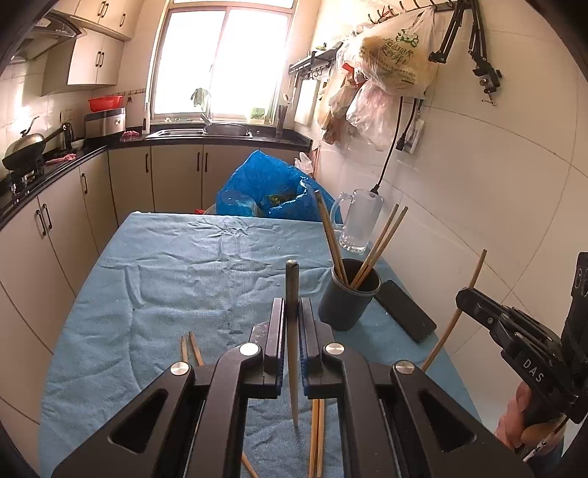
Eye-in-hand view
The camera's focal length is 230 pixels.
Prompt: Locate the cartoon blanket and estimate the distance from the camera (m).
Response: I can't find the cartoon blanket in this picture.

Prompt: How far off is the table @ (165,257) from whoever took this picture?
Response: About 0.423 metres from the camera.

